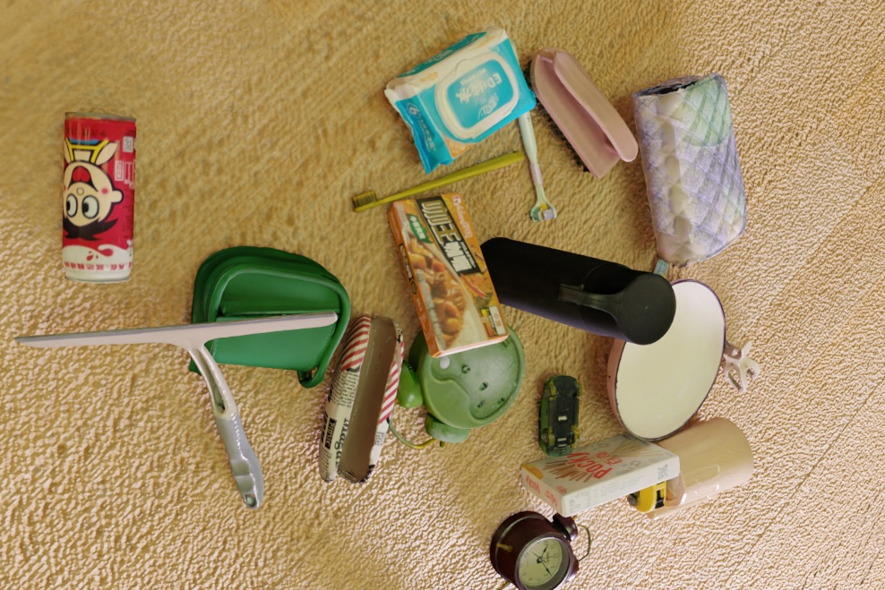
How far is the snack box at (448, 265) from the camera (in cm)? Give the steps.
Opposite edges: (423, 197), (471, 348)
Physical span across the view: about 15.2 cm
Apparent span = sqrt((471 - 423)^2 + (348 - 197)^2) = 158 px
Focal length: about 820 px
Distance from the camera = focal length * physical span / apparent span = 820 * 15.2 / 158 = 78.9 cm
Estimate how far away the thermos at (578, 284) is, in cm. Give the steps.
Opposite edges: (487, 268), (674, 315)
Physical span across the view: about 17.7 cm
Apparent span = sqrt((674 - 487)^2 + (315 - 268)^2) = 193 px
Distance from the camera = focal length * physical span / apparent span = 820 * 17.7 / 193 = 75.2 cm
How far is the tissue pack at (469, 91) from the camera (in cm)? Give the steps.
Opposite edges: (408, 128), (519, 64)
Physical span across the view: about 12.3 cm
Apparent span = sqrt((519 - 408)^2 + (128 - 64)^2) = 128 px
Distance from the camera = focal length * physical span / apparent span = 820 * 12.3 / 128 = 78.8 cm
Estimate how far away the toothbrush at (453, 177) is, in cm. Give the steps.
Opposite edges: (353, 204), (522, 153)
Physical span across the view: about 17.5 cm
Apparent span = sqrt((522 - 353)^2 + (204 - 153)^2) = 177 px
Distance from the camera = focal length * physical span / apparent span = 820 * 17.5 / 177 = 81.1 cm
